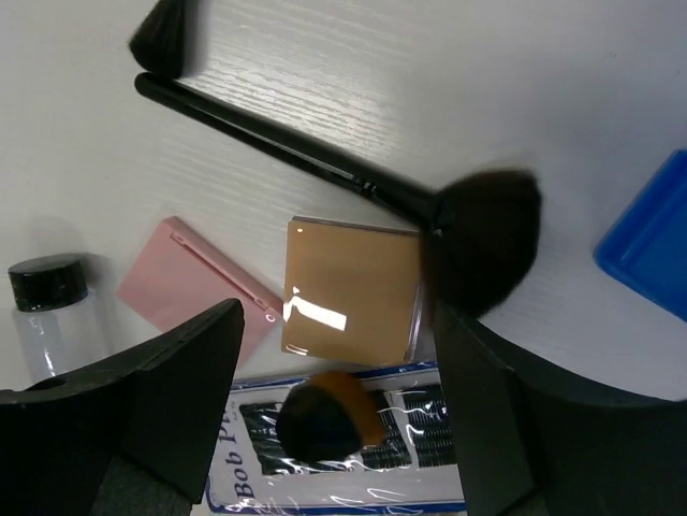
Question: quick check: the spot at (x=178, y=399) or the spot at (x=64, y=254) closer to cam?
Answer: the spot at (x=178, y=399)

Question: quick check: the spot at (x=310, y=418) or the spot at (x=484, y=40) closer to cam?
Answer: the spot at (x=484, y=40)

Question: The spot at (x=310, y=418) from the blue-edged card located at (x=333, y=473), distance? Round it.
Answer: 5cm

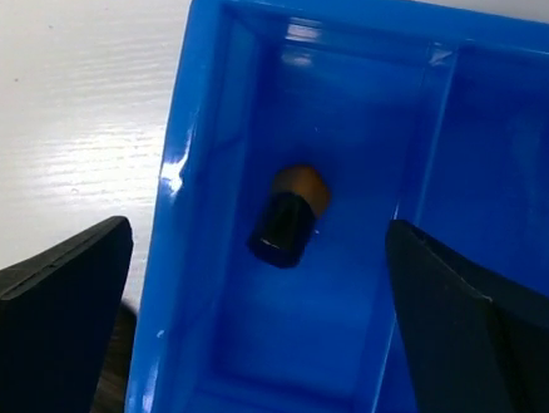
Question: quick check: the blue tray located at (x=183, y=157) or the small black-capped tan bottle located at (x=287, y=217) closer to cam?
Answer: the blue tray

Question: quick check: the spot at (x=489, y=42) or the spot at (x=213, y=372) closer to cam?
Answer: the spot at (x=489, y=42)

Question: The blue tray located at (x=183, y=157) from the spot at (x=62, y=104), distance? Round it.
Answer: 13cm

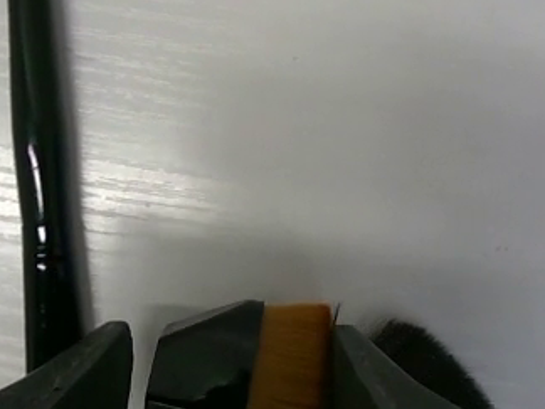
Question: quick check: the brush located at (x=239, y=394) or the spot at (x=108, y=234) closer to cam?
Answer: the brush located at (x=239, y=394)

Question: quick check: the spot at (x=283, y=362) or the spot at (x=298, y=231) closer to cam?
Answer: the spot at (x=283, y=362)

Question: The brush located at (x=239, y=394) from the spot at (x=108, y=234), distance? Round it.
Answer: 5cm

